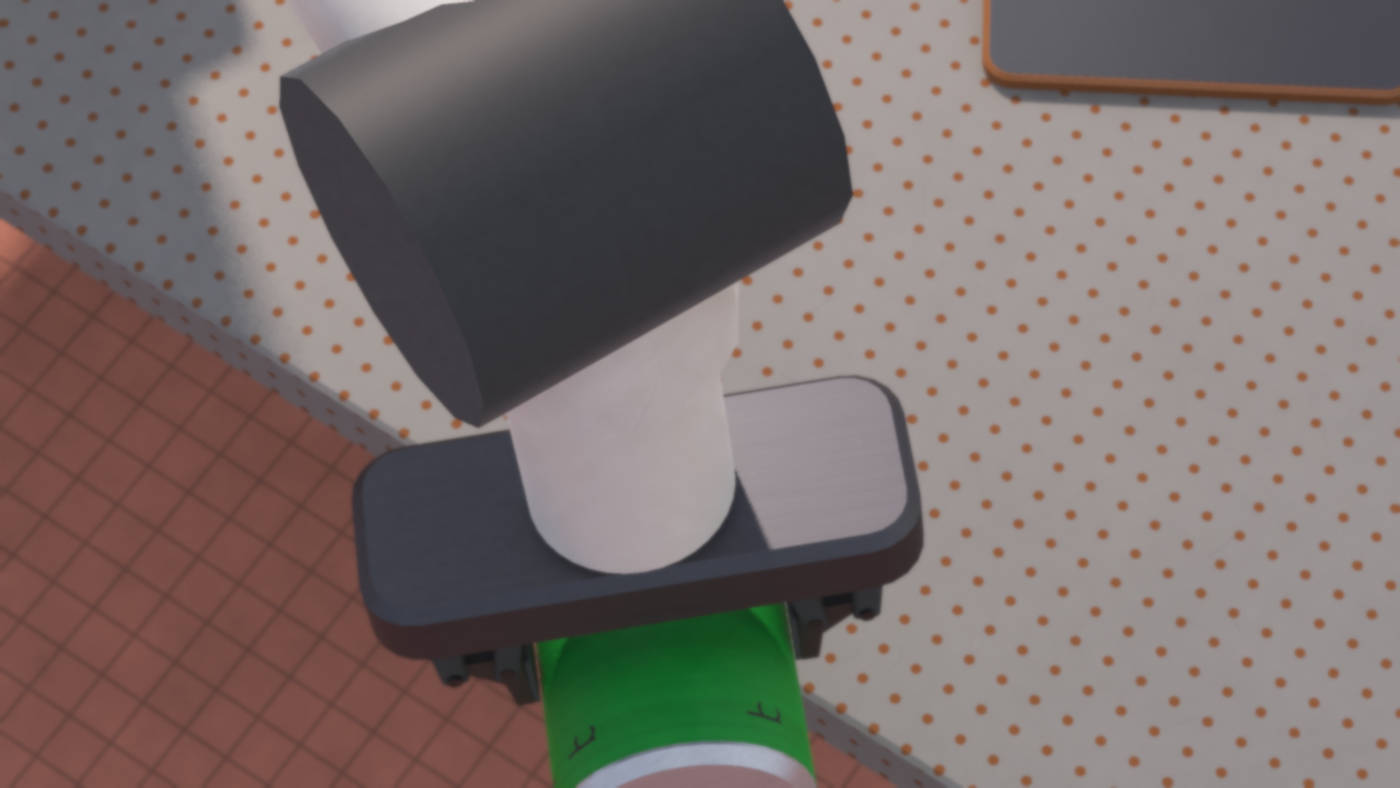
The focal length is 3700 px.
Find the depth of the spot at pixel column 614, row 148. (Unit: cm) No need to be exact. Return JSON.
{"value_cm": 84}

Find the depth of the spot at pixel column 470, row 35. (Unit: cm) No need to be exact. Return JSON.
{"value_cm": 85}

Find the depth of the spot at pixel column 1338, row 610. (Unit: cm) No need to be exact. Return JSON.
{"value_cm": 117}

